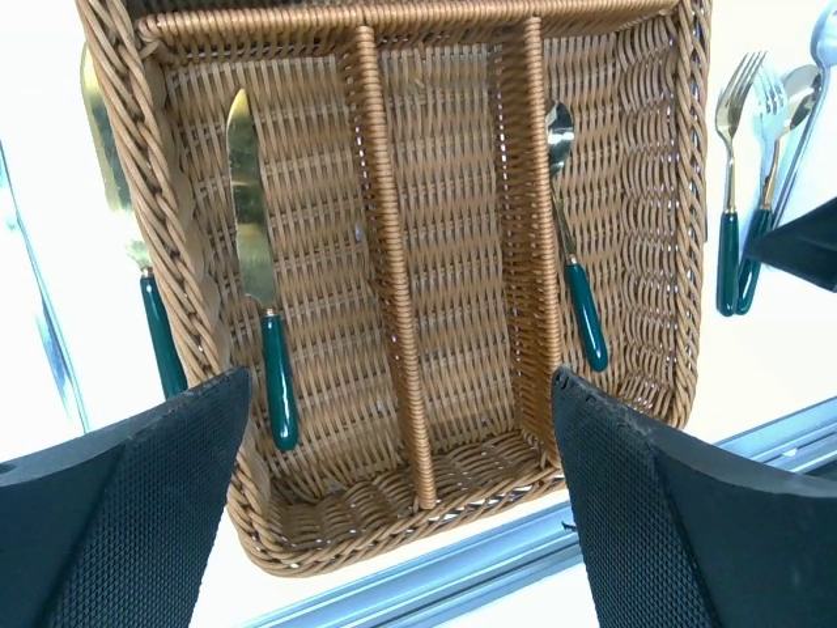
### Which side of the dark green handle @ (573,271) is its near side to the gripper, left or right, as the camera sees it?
left

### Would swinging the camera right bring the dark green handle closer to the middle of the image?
yes

